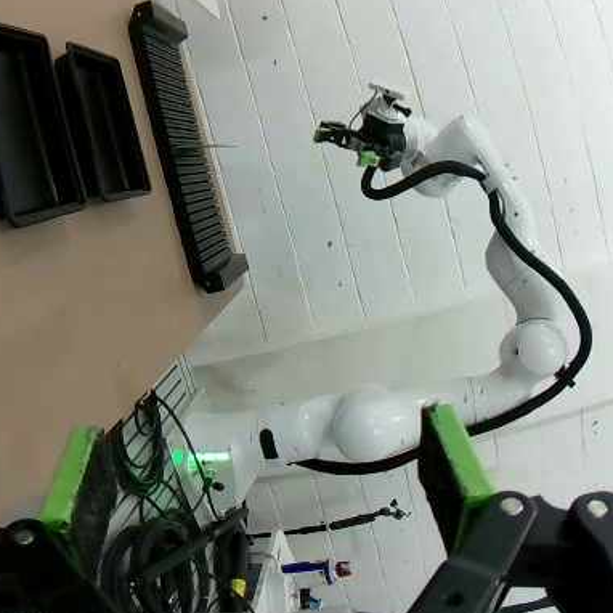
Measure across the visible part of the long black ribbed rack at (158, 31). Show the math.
True span ≈ 47.7 cm
Opposite edges: (149, 2), (224, 290)
Span in the image = sqrt((224 - 149)^2 + (290 - 2)^2) = 298 px
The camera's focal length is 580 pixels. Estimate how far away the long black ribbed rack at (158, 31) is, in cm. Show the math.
Depth = focal length * true span / span in the image = 580 * 47.7 / 298 = 92.8 cm
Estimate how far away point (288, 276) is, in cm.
211.9
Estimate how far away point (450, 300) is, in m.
2.02
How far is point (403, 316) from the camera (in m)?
2.04
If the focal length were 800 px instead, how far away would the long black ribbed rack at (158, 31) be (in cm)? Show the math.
Depth = focal length * true span / span in the image = 800 * 47.7 / 298 = 128.1 cm
